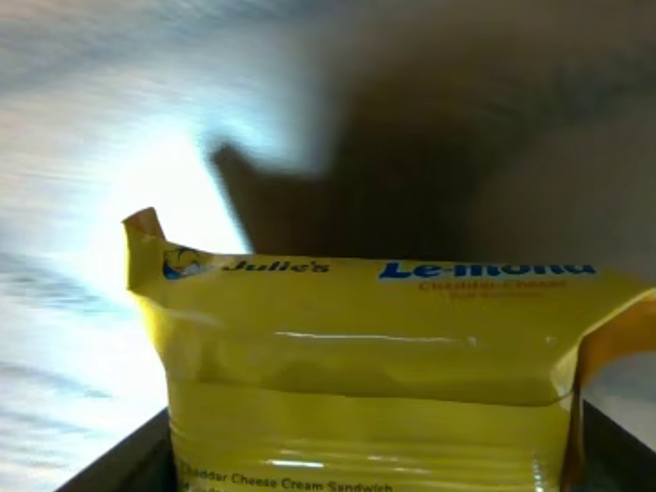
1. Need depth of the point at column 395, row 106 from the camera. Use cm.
~9.4 cm
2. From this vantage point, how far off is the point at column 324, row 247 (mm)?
~105 mm
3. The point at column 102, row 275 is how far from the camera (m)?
~0.114 m
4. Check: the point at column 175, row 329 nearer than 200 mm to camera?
Yes
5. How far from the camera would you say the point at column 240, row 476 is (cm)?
~7.4 cm
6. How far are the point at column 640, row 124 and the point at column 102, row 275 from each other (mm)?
~98 mm
